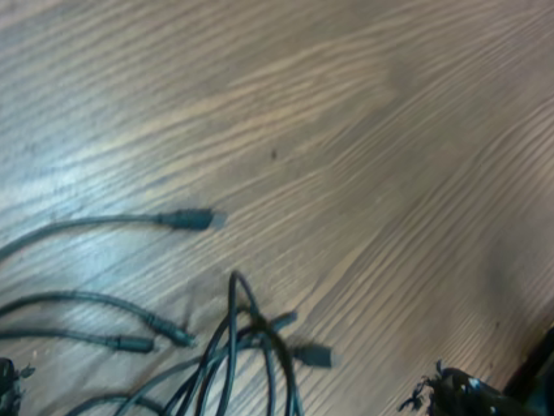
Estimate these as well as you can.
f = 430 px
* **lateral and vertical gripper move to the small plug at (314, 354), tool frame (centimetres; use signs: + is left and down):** [-6, 15]
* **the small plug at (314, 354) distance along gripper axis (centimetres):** 18
